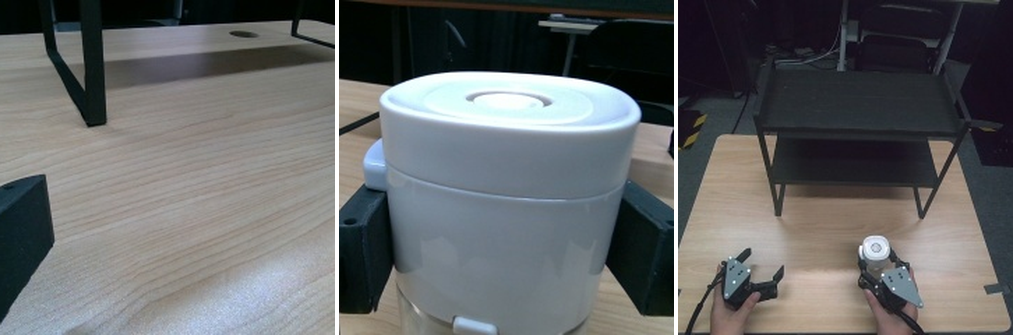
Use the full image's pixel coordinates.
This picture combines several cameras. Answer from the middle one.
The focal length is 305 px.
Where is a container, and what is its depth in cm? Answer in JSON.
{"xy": [509, 203], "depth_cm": 6.0}
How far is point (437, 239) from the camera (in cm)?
6.8
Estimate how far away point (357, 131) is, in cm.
42.4
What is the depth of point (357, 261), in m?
0.07
